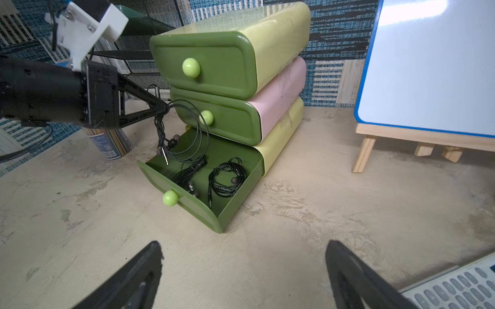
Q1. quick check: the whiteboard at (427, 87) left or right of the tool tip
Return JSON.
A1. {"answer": "right"}

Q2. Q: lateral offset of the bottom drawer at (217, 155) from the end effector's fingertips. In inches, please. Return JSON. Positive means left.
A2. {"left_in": 2.6}

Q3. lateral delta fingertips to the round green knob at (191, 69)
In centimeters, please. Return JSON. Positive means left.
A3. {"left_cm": 7.6}

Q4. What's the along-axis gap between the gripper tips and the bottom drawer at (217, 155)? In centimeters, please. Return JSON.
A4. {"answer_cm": 29.5}

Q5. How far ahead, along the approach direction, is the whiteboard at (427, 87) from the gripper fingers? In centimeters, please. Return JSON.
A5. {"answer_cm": 18.9}

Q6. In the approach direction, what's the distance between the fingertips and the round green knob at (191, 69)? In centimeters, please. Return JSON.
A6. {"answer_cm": 20.2}

